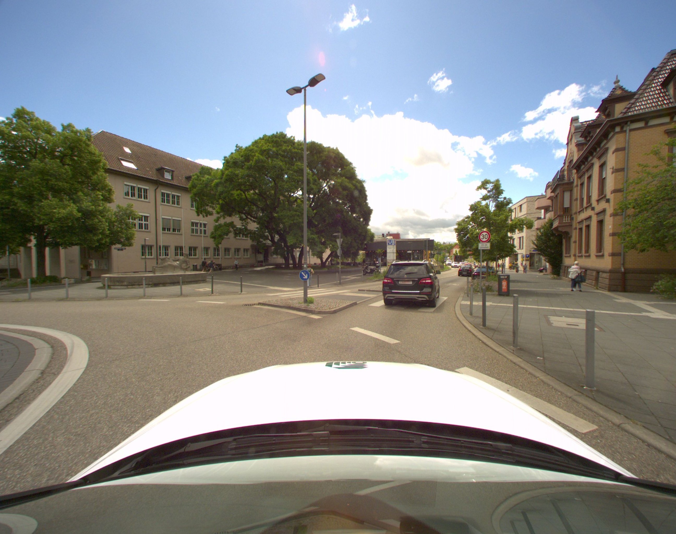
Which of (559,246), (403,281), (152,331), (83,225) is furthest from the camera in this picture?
(559,246)

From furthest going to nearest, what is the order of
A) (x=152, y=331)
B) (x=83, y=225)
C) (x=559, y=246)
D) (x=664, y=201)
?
1. (x=559, y=246)
2. (x=83, y=225)
3. (x=664, y=201)
4. (x=152, y=331)

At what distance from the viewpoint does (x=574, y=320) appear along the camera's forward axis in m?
6.72

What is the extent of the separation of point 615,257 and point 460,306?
37.6ft

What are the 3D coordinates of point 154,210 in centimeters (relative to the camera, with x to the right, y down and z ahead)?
(-2349, -677, 3147)

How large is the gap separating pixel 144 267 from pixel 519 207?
220 ft

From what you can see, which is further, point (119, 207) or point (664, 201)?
point (119, 207)

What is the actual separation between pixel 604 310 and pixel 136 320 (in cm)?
1430

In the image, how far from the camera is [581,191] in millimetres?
19749

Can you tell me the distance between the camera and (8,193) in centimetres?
1651

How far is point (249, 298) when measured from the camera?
12.3m

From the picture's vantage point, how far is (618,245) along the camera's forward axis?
13.6m

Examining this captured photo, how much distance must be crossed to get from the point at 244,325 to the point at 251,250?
41258 millimetres

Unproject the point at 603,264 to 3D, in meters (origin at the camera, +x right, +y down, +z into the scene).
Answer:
(15.45, -0.08, 14.96)

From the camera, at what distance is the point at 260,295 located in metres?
13.5

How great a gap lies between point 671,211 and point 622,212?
8.88 feet

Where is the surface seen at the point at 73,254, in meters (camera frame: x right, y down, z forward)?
(-26.82, -1.06, 25.15)

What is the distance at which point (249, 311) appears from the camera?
845 centimetres

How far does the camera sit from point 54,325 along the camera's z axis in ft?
22.1

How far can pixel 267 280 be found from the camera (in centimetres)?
2140

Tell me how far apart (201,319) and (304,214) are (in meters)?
19.1

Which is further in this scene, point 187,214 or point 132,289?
point 187,214
